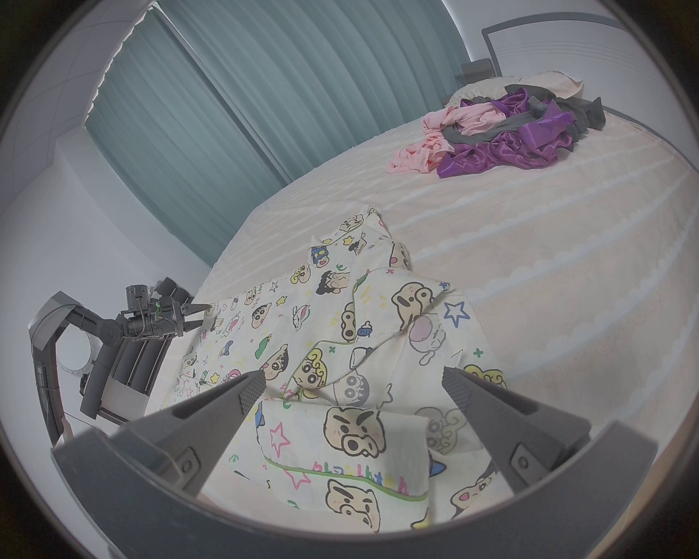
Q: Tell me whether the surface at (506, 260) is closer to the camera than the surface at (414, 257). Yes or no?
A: Yes
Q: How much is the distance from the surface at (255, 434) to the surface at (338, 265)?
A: About 24.9 centimetres
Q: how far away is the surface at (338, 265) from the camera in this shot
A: About 29.1 centimetres
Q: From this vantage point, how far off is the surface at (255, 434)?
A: About 15.6 centimetres
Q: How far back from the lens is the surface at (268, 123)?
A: About 109.6 centimetres
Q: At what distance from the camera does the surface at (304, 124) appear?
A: About 113.3 centimetres
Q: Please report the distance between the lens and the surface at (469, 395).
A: About 6.8 centimetres
